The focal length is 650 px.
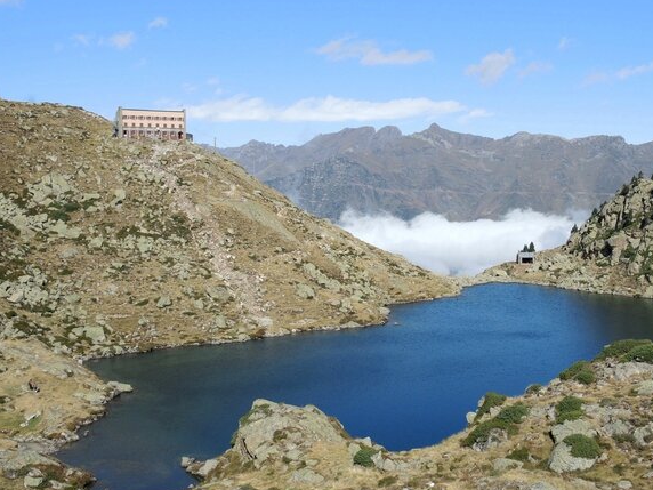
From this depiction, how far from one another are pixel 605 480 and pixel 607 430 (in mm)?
5946

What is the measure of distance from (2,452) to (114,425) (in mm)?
18644

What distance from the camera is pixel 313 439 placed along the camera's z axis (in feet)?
193

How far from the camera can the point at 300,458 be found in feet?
182

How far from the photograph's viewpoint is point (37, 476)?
60475 mm

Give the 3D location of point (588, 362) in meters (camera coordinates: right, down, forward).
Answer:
(26.31, 11.81, 63.64)

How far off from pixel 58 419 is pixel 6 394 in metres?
7.79

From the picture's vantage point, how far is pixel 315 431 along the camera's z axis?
60.6 m

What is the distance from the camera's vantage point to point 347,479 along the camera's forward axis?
49.2m

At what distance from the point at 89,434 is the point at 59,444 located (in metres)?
3.82

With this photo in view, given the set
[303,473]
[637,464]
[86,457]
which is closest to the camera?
[637,464]

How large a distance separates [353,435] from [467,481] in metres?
33.2

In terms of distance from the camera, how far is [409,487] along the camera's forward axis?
44.0 metres

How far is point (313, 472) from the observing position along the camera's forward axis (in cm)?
5190

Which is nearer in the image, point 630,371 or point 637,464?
point 637,464

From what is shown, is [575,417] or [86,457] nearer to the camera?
[575,417]

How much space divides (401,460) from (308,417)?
12.0m

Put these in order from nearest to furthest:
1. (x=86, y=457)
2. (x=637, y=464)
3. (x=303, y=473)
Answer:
(x=637, y=464) < (x=303, y=473) < (x=86, y=457)

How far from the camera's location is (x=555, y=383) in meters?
61.4

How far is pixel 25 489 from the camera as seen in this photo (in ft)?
192

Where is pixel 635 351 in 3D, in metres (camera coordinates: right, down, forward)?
(29.14, 10.04, 59.44)

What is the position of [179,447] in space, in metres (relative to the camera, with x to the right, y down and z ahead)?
(-16.10, 22.36, 74.41)
